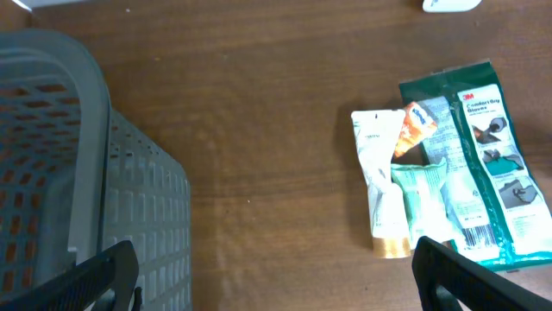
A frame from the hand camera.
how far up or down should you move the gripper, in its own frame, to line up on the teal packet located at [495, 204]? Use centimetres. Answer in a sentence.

It's 15.9 cm down.

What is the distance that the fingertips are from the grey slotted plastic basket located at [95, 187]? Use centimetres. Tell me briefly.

Something like 13.0 cm.

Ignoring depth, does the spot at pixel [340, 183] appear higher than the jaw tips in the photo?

Yes.

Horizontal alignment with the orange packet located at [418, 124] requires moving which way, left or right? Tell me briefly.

Right, that's it.

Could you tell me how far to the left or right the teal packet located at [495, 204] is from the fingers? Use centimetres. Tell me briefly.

30.5 cm right, more or less.

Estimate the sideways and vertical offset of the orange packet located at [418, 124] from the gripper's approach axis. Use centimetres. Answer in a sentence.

It's 20.8 cm right and 6.7 cm down.

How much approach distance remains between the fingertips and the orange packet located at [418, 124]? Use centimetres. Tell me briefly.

31.8 cm or so.

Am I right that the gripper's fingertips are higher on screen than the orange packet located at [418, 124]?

No.

